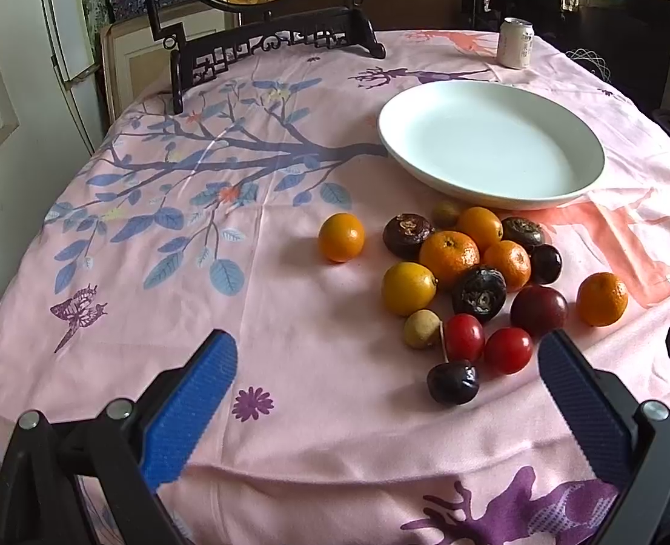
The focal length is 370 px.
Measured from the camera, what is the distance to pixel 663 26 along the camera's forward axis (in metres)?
0.80

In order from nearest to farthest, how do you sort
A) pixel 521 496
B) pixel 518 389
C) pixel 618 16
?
pixel 521 496 → pixel 518 389 → pixel 618 16

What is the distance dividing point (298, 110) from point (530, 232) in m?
0.34

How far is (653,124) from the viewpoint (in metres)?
0.38

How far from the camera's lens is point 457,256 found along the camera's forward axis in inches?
9.69

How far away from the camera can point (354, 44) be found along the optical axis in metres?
0.62

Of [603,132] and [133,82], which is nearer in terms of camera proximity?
[603,132]

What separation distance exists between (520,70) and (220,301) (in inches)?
24.33

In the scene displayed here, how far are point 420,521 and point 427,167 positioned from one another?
30.5 cm

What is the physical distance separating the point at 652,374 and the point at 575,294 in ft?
0.30

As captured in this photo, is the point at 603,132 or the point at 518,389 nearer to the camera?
the point at 518,389

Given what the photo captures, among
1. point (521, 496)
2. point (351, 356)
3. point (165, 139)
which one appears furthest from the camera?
point (165, 139)

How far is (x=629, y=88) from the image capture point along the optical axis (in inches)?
40.65

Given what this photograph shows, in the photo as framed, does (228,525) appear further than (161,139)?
No

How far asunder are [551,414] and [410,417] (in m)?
0.08

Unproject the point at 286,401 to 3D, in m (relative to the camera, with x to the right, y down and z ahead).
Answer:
(-0.031, 0.080, 0.222)

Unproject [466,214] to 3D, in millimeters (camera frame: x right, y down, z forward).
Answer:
(101, -44, 272)

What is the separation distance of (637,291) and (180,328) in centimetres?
36.6

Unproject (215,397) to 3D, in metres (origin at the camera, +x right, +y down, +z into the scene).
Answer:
(-0.036, 0.038, 0.104)

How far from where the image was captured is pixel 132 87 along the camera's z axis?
1.22 metres

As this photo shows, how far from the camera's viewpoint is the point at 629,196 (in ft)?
0.99

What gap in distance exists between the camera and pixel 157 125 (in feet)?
1.65

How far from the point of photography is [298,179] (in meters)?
0.37
